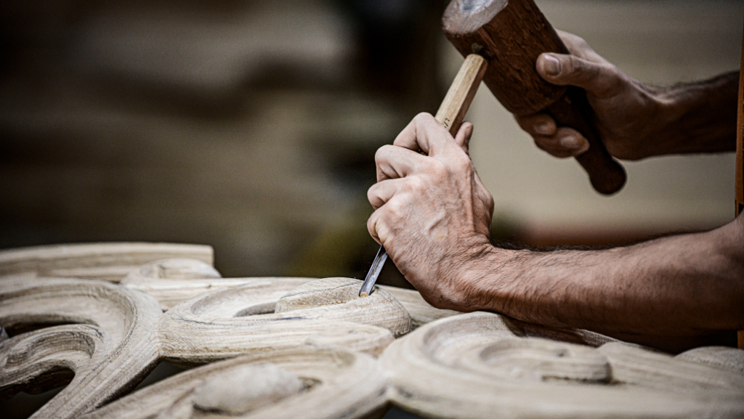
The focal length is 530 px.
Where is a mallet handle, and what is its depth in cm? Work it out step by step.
Position in the image: (596, 151)
Edge pixels: (564, 94), (615, 192)
Apparent size = √((615 − 564)² + (192 − 94)²) = 110 px
Actual size ≈ 11.5 cm
Distance = focal length × actual size ÷ apparent size = 530 × 11.5 ÷ 110 = 55.4 cm
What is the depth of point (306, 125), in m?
0.750
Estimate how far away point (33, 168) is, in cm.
64.2
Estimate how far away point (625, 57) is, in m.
0.638
